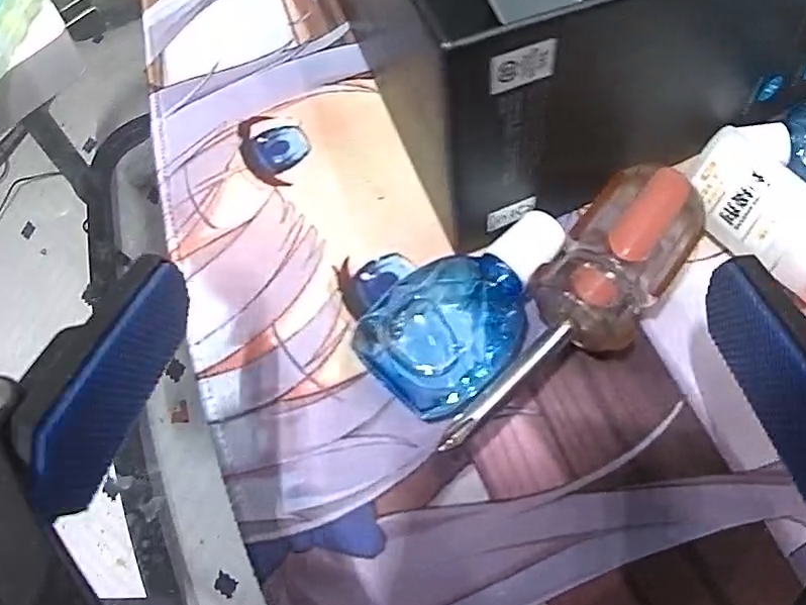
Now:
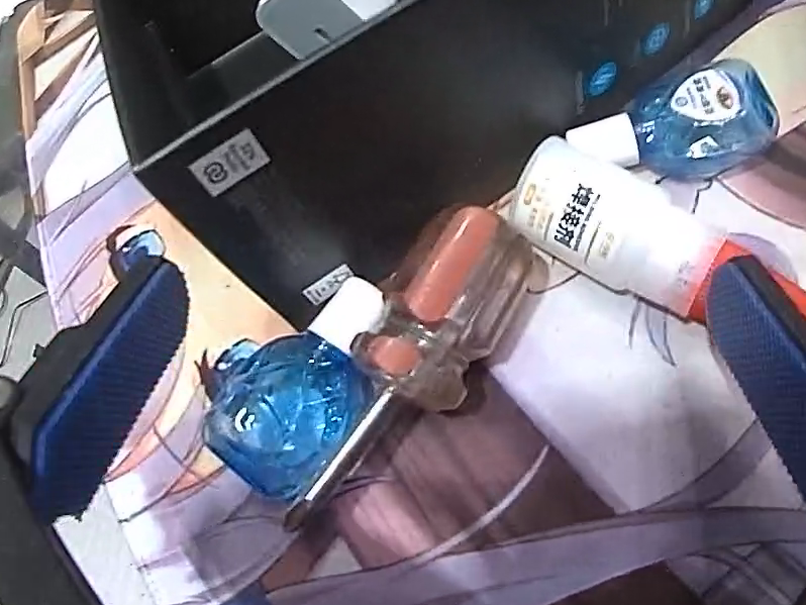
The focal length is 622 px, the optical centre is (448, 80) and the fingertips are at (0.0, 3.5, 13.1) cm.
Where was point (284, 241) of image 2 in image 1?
[511, 159]
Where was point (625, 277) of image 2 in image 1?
[774, 262]
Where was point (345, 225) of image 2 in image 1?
[545, 161]
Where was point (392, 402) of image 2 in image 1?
[567, 335]
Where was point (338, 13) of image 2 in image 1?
out of view
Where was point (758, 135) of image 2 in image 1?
out of view
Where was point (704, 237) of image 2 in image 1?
out of view
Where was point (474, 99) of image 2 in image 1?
[669, 78]
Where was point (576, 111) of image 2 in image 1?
[742, 111]
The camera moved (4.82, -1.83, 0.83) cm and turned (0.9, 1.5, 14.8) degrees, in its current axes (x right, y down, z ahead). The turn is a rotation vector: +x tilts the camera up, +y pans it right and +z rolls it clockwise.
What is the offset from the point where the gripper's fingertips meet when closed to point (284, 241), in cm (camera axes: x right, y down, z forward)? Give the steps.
In image 1: (511, 159)
Lens distortion: small
Without the rotation = (511, 159) rotated by (-0.9, -1.5, -14.8) degrees = (514, 152)
Parallax in x = 514 - 284 = 230 px
Pixels from centre = 514 - 448 = 66 px
Depth = (focal length · move right - pixels from centre · move ahead) / parallax = (622 · 4.82 - 66 · 0.83) / 230 = (2998.04 - 54.78) / 230 = 2943.26 / 230 = 12.8 cm
Right of the camera ≈ -3.6 cm
Down from the camera ≈ 3.5 cm
From the fingertips = (right, down, depth) - fingertips = (-3.6, 3.5, 12.8) - (0.0, 3.5, 13.1) = (-3.6, 0.0, -0.3) cm
Between the fingers? maybe
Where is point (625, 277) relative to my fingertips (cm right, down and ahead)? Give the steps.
In image 1: (774, 262)
Lens distortion: too large to triangulate
Depth ≈ 13.0 cm
Right of the camera ≈ 4.0 cm
Down from the camera ≈ 4.4 cm
From the fingertips = (right, down, depth) - fingertips = (4.0, 4.4, 13.0) - (0.0, 3.5, 13.1) = (4.0, 0.9, -0.1) cm
Between the fingers? maybe
